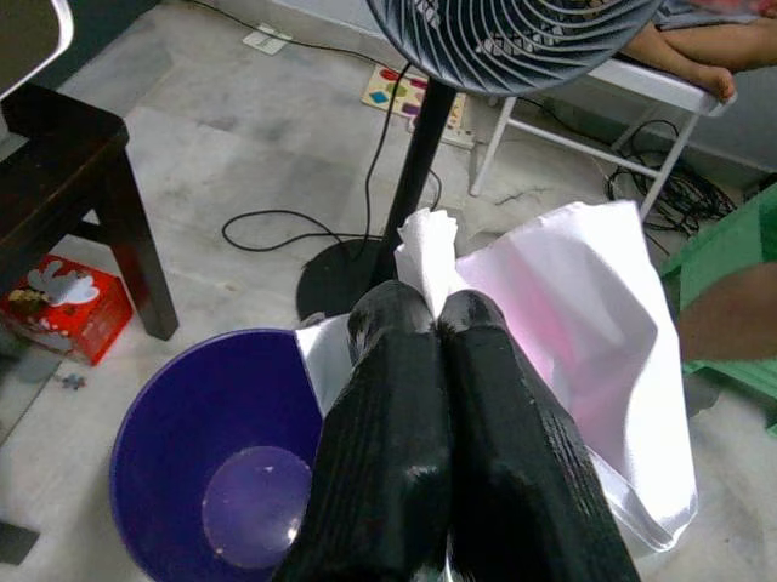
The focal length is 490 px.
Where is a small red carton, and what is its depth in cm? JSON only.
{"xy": [68, 306], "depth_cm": 72.3}
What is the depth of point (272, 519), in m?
0.720
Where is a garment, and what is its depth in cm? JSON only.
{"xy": [695, 17], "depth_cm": 88.0}
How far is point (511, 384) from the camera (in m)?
0.064
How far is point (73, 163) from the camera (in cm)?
46.5
